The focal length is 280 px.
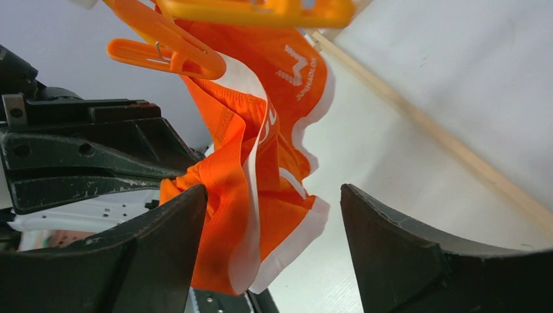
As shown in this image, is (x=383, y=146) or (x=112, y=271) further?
(x=383, y=146)

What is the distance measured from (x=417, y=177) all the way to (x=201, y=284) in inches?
13.55

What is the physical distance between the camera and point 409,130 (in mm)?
430

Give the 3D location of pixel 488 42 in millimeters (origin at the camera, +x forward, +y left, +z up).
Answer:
(408, -311, 169)

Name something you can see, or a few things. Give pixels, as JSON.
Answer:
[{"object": "peg", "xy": [170, 53]}]

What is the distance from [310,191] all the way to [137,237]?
0.435m

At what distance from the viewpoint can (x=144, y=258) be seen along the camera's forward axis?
0.263 feet

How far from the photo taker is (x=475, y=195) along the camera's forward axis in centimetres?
34.1

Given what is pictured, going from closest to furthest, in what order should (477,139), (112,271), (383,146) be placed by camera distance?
(112,271) < (477,139) < (383,146)

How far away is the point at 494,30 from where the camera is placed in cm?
41.0

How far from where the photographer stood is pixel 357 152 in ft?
1.545

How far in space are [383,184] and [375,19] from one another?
0.361 m

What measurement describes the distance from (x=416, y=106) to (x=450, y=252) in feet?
1.402

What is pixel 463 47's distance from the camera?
0.429 meters

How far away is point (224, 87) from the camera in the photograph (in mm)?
171

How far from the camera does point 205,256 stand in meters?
0.146

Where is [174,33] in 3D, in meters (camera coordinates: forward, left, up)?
(0.139, 0.050, 0.062)

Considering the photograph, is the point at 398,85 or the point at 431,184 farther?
the point at 398,85
